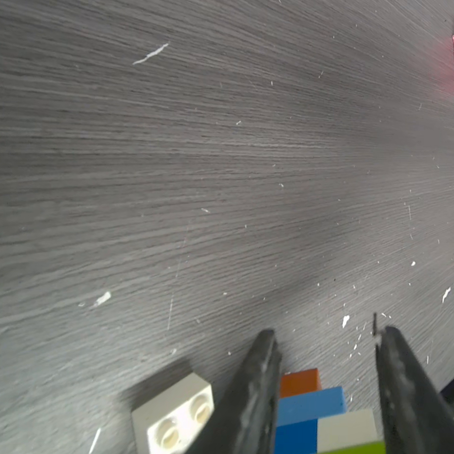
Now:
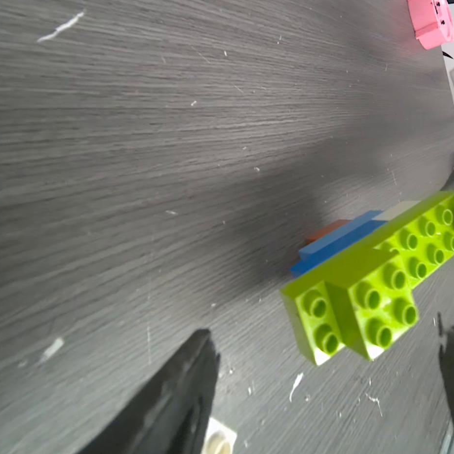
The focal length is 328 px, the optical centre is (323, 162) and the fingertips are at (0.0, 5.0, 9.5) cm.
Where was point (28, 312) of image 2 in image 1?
[91, 267]
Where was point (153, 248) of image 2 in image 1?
[186, 237]
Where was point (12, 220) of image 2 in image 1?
[93, 196]
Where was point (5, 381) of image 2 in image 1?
[68, 314]
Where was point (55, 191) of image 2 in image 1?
[124, 179]
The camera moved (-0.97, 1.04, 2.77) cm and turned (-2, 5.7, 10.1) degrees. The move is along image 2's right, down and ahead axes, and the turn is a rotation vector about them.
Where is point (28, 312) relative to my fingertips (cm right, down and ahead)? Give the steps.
In image 1: (91, 267)
Lens distortion: small
With the camera's turn undone = (91, 267) rotated by (2, -5.7, -10.1) degrees = (65, 306)
Disparity in x = 65 - 28 = 37 px
Pixels from centre = 65 - 323 = -258 px
Depth = (focal length × move right - pixels from centre × move ahead) / disparity = (328 × (-0.97) - (-258) × 2.77) / 37 = (-318.16 - (-714.66)) / 37 = 396.5 / 37 = 10.7 cm
Right of the camera ≈ -9.7 cm
Down from the camera ≈ 4.6 cm
From the fingertips = (right, down, depth) - fingertips = (-9.7, 4.6, 10.7) - (0.0, 5.0, 9.5) = (-9.7, -0.4, 1.2) cm
Between the fingers? no
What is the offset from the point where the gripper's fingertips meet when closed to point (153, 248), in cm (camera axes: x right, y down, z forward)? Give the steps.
In image 1: (186, 237)
Lens distortion: small, but non-square pixels can throw off triangulation
Depth by eye ≈ 14.8 cm
Right of the camera ≈ -7.7 cm
Down from the camera ≈ 3.7 cm
From the fingertips = (right, down, depth) - fingertips = (-7.7, 3.7, 14.8) - (0.0, 5.0, 9.5) = (-7.7, -1.3, 5.3) cm
Between the fingers? no
